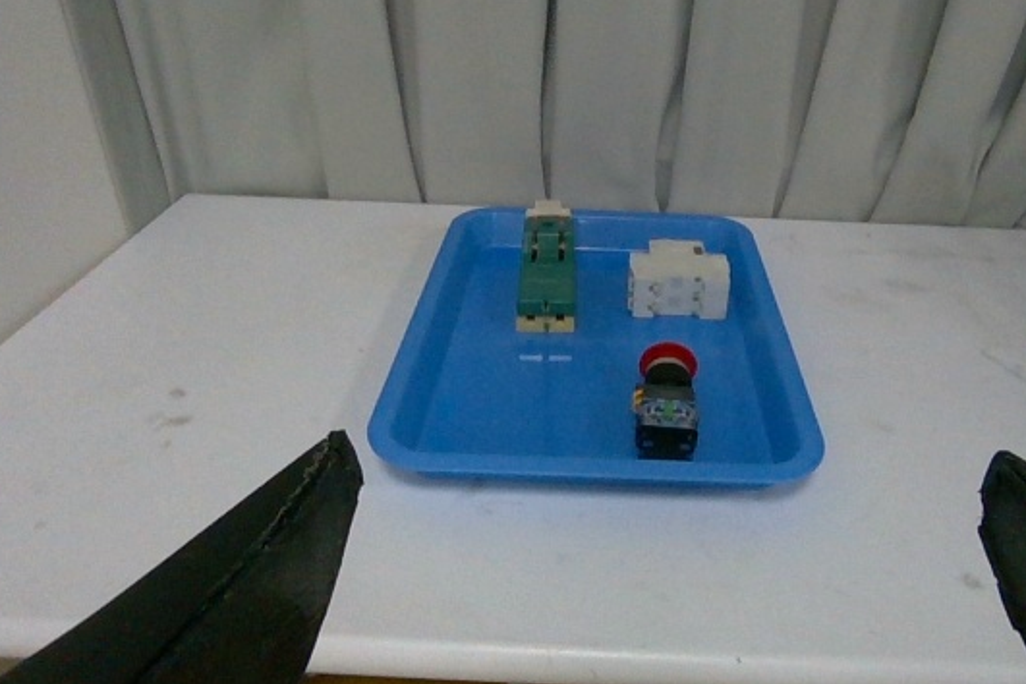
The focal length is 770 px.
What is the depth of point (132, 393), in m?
0.51
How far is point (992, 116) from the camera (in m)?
0.69
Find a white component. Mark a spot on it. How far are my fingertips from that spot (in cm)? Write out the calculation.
Where the fingertips would meet: at (655, 444), depth ≈ 10.2 cm
White component: at (679, 281), depth ≈ 59.2 cm
Forward = object depth − fingertip depth = 59.2 − 10.2 = 49.0 cm
Right of the fingertips ≈ 6.1 cm
Down from the fingertips ≈ -2.2 cm
Distance = √(forward² + right² + down²) = √(49.0² + 6.1² + (-2.2)²) = 49.4 cm
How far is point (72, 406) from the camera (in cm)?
49.9
